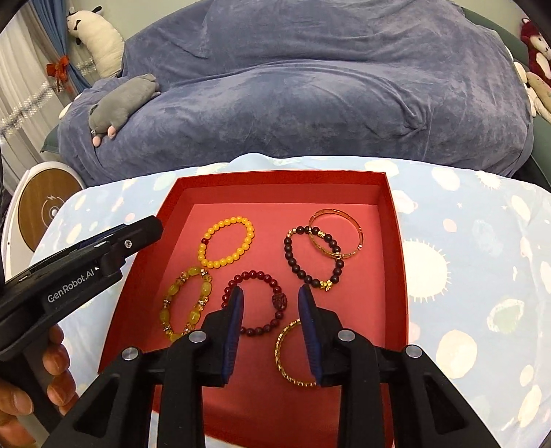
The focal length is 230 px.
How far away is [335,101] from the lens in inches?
23.35

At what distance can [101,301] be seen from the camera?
0.227 metres

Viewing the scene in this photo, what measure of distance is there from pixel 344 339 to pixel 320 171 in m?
0.177

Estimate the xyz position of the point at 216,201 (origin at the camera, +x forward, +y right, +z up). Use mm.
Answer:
(284, -75, 29)

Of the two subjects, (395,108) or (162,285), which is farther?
(395,108)

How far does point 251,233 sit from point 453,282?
220 millimetres

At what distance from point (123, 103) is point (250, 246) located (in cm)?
104.3

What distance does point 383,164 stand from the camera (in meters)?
0.277

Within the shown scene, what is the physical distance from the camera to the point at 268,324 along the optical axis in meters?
0.181

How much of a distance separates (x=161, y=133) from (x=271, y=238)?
73.5 cm

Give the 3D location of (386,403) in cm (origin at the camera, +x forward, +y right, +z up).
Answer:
(11.4, 8.4, -13.1)

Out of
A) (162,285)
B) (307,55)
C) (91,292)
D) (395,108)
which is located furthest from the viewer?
(307,55)

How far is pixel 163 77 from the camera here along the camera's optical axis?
0.998 metres

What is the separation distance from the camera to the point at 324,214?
245 millimetres

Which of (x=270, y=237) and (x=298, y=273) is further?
(x=270, y=237)

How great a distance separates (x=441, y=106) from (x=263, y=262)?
74.4 cm

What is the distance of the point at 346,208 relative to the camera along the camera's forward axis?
24.4 cm

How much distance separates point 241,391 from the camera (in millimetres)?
149

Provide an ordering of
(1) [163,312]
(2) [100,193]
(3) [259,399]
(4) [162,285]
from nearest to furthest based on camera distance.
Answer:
1. (3) [259,399]
2. (1) [163,312]
3. (4) [162,285]
4. (2) [100,193]

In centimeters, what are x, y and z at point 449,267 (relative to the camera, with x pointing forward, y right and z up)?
(17.8, 17.7, -4.1)

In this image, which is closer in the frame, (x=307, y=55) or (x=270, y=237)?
(x=270, y=237)

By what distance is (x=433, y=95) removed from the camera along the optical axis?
1.700ft

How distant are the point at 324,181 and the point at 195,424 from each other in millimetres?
226
